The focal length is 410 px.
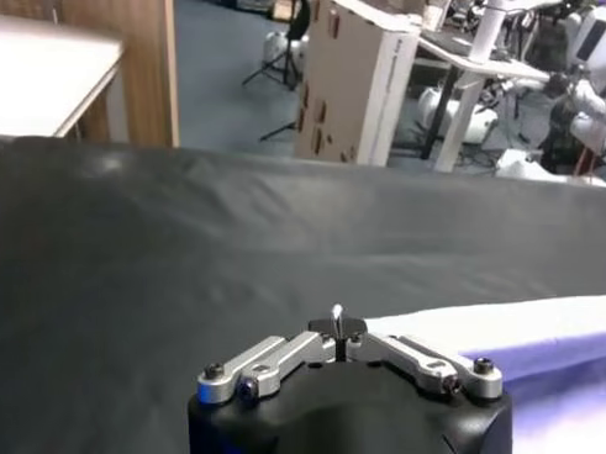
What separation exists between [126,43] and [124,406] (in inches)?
36.74

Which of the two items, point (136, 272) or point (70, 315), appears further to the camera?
point (136, 272)

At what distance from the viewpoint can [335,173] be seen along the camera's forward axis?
21.65 inches

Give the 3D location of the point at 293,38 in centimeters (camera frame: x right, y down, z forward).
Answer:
(-8.1, -160.2, 345.3)

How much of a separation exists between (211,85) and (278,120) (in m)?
0.692

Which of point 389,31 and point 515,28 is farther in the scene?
point 515,28

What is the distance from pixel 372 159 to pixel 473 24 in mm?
1817

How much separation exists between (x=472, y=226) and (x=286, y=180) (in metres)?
0.240

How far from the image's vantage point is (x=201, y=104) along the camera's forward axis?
9.058 ft

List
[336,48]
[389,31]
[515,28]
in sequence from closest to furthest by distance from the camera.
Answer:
[389,31]
[336,48]
[515,28]

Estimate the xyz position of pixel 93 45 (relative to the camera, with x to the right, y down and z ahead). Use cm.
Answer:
(-45.0, -39.0, 88.4)

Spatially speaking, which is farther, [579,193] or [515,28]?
[515,28]

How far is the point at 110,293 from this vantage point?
33.4cm

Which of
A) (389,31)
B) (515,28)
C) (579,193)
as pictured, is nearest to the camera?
(579,193)

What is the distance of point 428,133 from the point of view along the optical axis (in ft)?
8.295

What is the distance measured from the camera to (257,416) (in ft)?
0.455

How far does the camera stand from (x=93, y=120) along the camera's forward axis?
1.023 meters

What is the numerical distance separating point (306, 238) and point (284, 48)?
137.82 inches

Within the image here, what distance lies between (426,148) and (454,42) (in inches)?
42.76

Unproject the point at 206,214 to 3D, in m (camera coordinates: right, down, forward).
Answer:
(-0.102, -0.014, 0.437)

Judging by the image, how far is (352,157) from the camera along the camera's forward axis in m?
1.326

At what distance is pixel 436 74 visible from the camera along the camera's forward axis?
3.669m

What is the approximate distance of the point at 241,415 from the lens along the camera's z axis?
0.461ft
